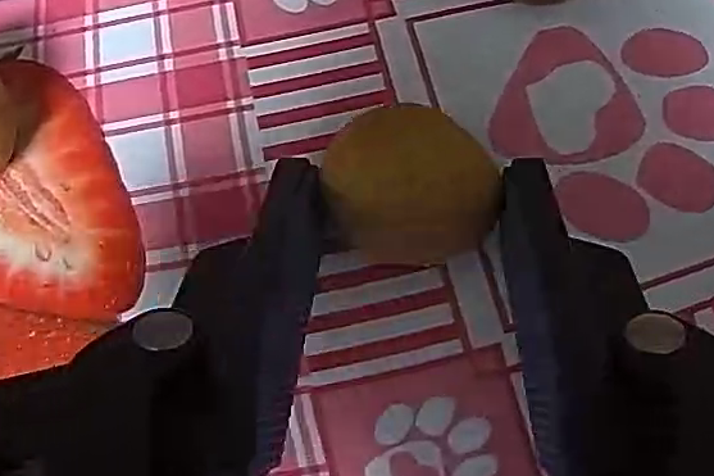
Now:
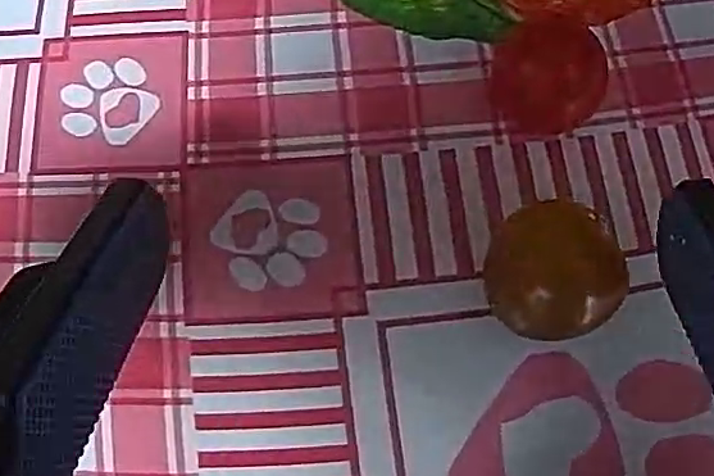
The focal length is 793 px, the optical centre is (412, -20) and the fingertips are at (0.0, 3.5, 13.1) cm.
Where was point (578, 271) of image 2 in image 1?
out of view
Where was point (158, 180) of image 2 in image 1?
out of view
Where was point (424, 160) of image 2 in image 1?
out of view
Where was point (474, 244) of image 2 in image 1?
out of view
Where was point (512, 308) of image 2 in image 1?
out of view
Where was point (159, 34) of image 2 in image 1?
out of view
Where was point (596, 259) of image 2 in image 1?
out of view
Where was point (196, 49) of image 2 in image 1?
out of view
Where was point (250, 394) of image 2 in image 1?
[303, 91]
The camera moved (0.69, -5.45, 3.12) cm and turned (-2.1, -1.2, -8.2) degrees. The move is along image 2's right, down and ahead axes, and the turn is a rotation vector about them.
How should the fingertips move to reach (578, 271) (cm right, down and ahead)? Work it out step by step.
Same point in image 1: out of view, so can't triangulate
Estimated depth: about 11.1 cm
Right of the camera: about 2.5 cm
Down from the camera: about 4.3 cm
Offset = (right, down, depth) - fingertips = (2.5, 4.3, 11.1) - (0.0, 3.5, 13.1) = (2.5, 0.8, -2.0) cm
If I closed now, would that point be between the fingertips? maybe
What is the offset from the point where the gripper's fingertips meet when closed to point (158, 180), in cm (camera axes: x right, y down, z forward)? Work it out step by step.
Same point in image 1: out of view, so can't triangulate
Estimated depth: about 13.3 cm
Right of the camera: about -4.5 cm
Down from the camera: about 3.6 cm
Offset = (right, down, depth) - fingertips = (-4.5, 3.6, 13.3) - (0.0, 3.5, 13.1) = (-4.5, 0.1, 0.2) cm
If I closed now, would that point be between the fingertips? maybe
